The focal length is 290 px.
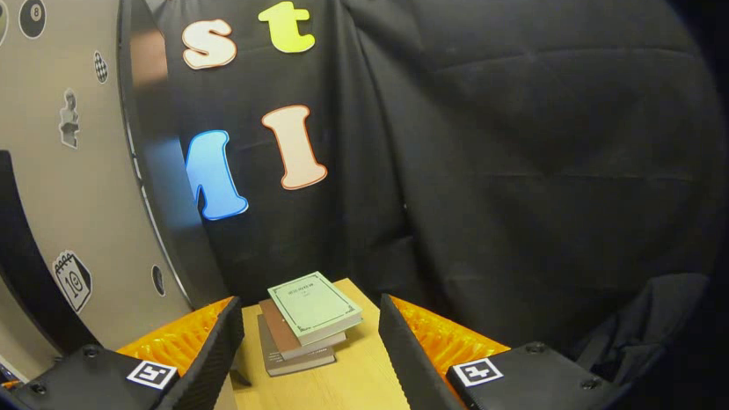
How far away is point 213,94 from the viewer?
2.201ft

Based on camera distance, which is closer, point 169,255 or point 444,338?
point 444,338

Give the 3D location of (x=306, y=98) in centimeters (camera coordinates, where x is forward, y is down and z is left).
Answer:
(82.7, -38.7, 17.6)

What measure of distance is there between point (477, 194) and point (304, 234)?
0.54 meters

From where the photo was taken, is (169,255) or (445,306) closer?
(169,255)

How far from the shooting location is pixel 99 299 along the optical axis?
12.9 centimetres

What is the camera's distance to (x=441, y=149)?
77.5cm

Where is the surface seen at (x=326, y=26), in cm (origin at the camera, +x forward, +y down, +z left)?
(83.0, -73.2, 10.4)

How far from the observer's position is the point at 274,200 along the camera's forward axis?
813 millimetres

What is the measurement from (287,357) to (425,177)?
2.180 ft

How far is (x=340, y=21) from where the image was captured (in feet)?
2.68

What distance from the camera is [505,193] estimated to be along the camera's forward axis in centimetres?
68.8

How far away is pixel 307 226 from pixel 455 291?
0.54m

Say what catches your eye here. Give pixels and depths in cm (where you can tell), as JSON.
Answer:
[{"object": "green book", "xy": [314, 308], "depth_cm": 61.0}, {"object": "black billiard-ball sticker", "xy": [31, 17]}, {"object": "calendar sticker", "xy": [71, 281]}, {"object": "cabinet door", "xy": [9, 126]}]

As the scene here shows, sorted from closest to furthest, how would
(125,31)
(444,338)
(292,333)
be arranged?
(444,338), (125,31), (292,333)

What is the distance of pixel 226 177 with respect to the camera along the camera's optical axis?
724mm

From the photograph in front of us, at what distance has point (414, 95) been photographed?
0.78 metres

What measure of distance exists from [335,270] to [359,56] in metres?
0.85
